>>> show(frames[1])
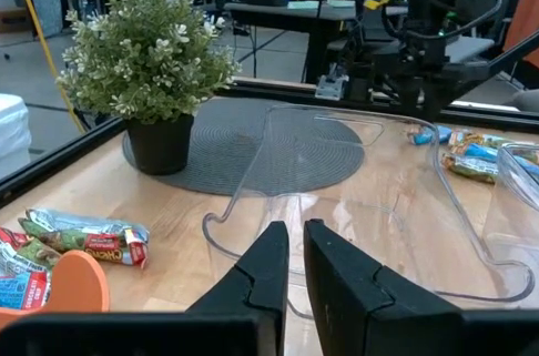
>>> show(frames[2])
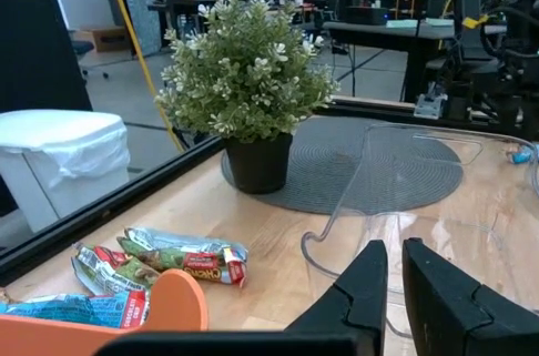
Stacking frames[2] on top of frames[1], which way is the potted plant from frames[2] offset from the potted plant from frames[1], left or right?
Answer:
right
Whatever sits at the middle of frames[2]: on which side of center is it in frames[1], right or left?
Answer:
left
